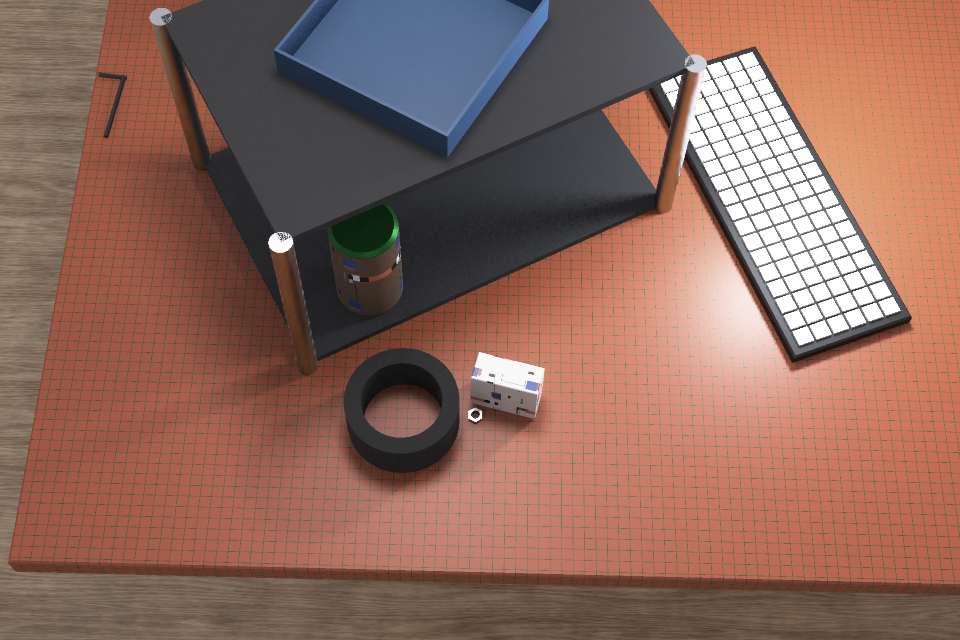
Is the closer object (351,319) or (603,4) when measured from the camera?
(603,4)

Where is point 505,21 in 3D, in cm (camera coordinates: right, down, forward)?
(2.3, -27.0, 130.2)

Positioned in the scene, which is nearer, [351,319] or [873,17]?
[351,319]

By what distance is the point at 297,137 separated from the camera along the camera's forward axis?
124.5 cm

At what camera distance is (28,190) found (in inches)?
91.40

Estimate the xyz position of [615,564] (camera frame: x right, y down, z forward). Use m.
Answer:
(0.124, 0.224, 1.318)

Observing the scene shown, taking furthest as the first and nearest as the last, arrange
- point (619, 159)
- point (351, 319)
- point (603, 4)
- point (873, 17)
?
point (873, 17) > point (619, 159) > point (351, 319) > point (603, 4)

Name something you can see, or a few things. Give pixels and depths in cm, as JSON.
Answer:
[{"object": "hex key", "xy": [117, 98], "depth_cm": 154.6}]

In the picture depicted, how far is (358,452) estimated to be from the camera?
1.36 meters

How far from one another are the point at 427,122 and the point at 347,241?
0.473ft

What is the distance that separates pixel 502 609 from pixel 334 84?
995 mm

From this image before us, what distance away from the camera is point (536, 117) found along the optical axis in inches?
49.51

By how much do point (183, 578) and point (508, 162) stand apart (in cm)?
86.5

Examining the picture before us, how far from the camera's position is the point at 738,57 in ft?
5.15

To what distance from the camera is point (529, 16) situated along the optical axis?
130.5 centimetres

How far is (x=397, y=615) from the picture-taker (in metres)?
2.01

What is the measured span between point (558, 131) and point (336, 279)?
0.31m

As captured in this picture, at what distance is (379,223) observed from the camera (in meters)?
1.33
